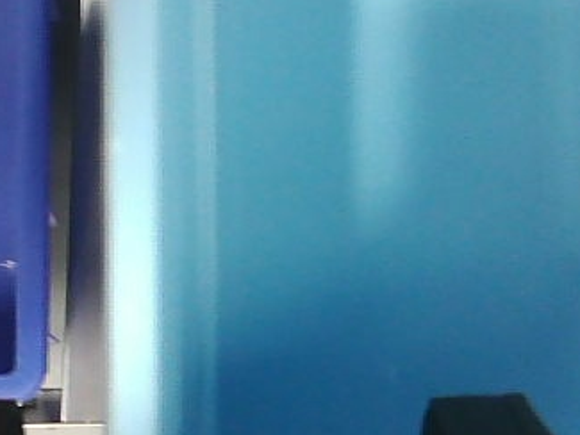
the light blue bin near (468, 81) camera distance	0.21 m
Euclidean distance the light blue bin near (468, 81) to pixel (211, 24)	0.06 m
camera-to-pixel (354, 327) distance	0.21 m
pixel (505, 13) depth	0.21 m
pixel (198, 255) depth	0.20 m
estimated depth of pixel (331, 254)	0.21 m
